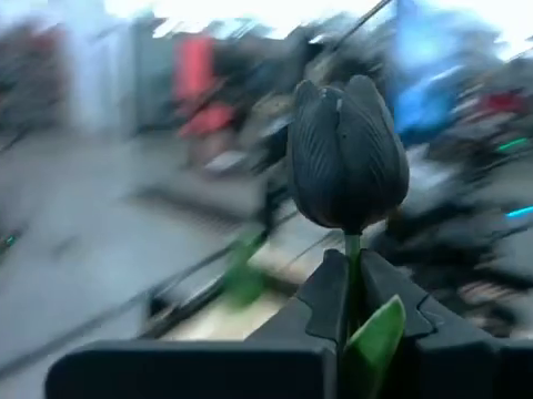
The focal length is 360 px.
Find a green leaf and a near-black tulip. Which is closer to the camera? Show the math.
Green leaf: at (380, 334), depth ≈ 6.5 cm
Near-black tulip: at (348, 150), depth ≈ 10.2 cm
Comparison: 6.5 < 10.2
Answer: green leaf
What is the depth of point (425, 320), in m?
0.06
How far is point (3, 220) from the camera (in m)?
2.66
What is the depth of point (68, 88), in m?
4.16
